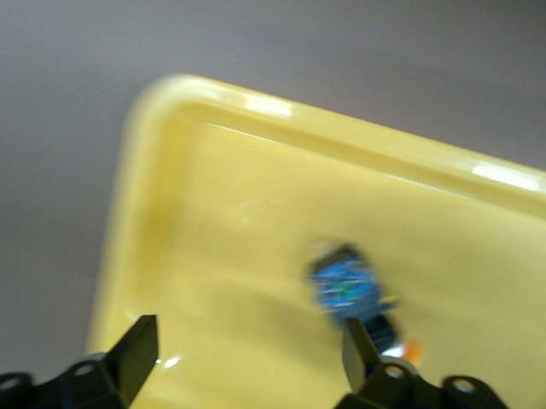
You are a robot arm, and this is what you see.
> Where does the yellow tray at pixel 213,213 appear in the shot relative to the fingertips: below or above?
Above.
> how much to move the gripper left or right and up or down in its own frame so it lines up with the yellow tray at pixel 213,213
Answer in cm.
Left by 3 cm, up by 5 cm.
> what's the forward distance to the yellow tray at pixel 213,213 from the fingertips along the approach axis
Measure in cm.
7 cm.
